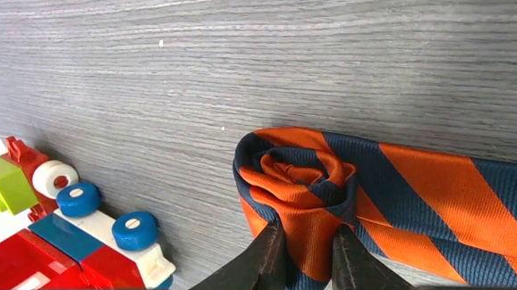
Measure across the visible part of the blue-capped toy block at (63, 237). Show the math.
Actual size ≈ 2.0 cm
Edge pixels: (57, 248), (73, 224)
Apparent size = √((73 − 57)² + (248 − 224)²) = 29 px
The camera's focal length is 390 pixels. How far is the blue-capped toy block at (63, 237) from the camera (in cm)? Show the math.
Distance from the camera = focal length × actual size / apparent size = 390 × 2.0 / 29 = 26.9 cm
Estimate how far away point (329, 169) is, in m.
0.135
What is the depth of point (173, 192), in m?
0.231
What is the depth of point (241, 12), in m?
0.139
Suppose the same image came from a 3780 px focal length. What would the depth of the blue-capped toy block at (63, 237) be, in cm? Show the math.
Distance from the camera = focal length × actual size / apparent size = 3780 × 2.0 / 29 = 260.7 cm
